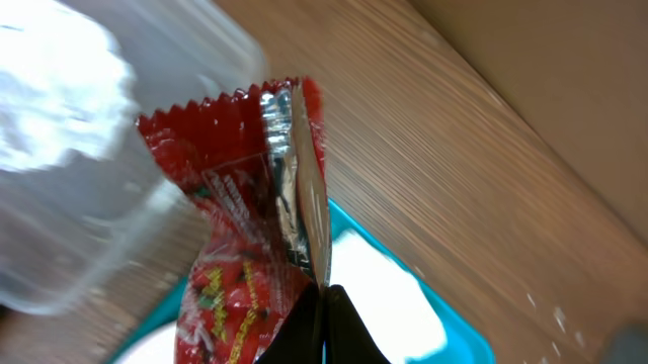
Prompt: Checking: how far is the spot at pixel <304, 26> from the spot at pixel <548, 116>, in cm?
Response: 25.3 cm

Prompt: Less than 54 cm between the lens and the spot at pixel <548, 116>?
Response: yes

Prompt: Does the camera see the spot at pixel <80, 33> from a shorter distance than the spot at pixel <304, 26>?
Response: yes

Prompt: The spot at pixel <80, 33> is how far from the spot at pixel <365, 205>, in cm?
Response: 25.7 cm

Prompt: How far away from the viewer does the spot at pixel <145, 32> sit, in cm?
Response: 26.3 cm

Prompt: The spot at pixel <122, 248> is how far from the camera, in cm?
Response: 26.5 cm

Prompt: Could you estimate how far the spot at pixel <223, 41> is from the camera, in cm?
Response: 27.6 cm

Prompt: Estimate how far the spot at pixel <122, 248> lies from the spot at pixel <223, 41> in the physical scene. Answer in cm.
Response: 19.0 cm

